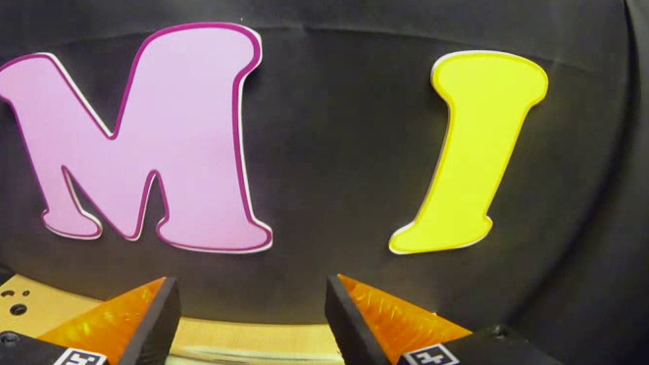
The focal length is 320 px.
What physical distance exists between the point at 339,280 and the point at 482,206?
0.313m

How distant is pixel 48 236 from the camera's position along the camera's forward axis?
36.1 cm

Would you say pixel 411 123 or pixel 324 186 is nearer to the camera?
pixel 411 123

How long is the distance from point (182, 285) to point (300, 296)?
0.611 feet

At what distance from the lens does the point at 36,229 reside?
1.143ft

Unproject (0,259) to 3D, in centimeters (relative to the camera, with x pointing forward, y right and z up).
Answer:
(41.2, -72.4, -24.7)

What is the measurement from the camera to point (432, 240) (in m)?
0.407

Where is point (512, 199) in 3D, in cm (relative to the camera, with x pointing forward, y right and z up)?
(38.5, 26.8, -3.5)

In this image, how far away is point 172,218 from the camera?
34.6 cm

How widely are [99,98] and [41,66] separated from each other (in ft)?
0.311

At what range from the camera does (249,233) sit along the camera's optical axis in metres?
0.367

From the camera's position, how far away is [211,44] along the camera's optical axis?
0.802 feet

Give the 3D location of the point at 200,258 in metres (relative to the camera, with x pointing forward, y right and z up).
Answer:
(0.394, -0.163, -0.122)

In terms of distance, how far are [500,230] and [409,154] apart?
234mm

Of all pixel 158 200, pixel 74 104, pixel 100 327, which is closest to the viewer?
pixel 100 327

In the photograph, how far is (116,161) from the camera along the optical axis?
0.964ft

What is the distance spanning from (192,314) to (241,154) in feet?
1.324

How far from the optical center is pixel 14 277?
0.526 m

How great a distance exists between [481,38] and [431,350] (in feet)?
1.040

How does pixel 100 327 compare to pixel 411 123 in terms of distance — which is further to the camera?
pixel 411 123

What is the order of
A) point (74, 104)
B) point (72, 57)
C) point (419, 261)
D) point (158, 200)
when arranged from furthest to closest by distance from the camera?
point (419, 261) > point (158, 200) > point (74, 104) > point (72, 57)

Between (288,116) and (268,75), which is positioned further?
(288,116)

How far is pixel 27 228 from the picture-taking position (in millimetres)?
347
